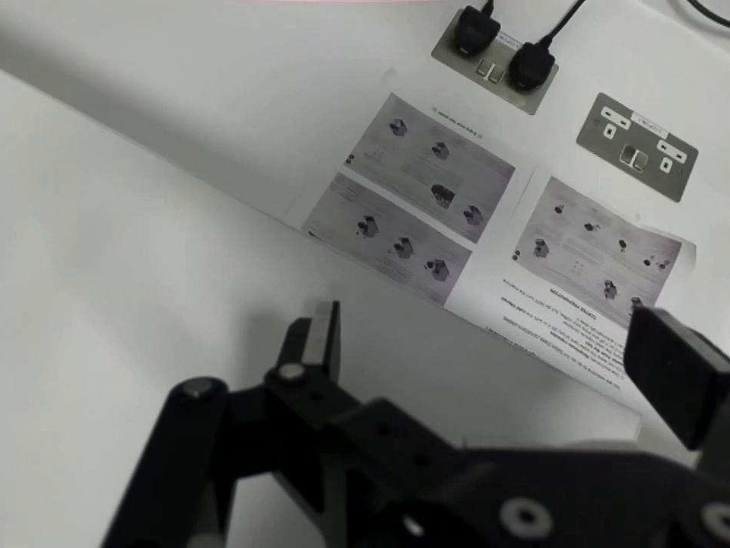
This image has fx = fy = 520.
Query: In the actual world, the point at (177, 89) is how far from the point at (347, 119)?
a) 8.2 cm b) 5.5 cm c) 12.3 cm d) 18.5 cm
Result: d
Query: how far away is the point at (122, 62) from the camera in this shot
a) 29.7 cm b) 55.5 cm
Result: b
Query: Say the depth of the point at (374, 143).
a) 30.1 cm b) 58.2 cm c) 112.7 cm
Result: b
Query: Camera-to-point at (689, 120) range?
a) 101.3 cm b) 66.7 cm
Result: b
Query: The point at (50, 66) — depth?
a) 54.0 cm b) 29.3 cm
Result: a
